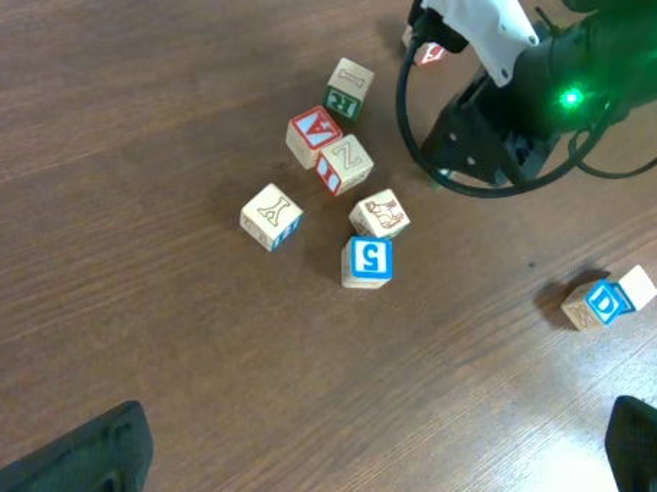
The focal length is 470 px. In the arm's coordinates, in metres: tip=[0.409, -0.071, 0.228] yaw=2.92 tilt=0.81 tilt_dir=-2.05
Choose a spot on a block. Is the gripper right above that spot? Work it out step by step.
Block: pixel (310, 133)
Where the gripper would land: (286, 416)
Offset right in the image ~ 0.000 m
Offset up in the image ~ 0.198 m
Image right, in the arm's axes = (cos(yaw), sin(yaw)) = (cos(2.92), sin(2.92)) = (-0.976, 0.220)
Image up, in the arm's axes = (-sin(yaw), cos(yaw)) = (-0.220, -0.976)
Move = offset right * image right + offset up * image up = 0.000 * (-0.976, 0.220) + 0.198 * (-0.220, -0.976) = (-0.044, -0.193) m
Goal = tip + move = (0.409, -0.071) + (-0.044, -0.193) = (0.365, -0.264) m
Length of the move = sqrt((-0.044)**2 + (-0.193)**2) = 0.198 m
Lined up (within 0.02 m)? 0.198 >= 0.02, so no
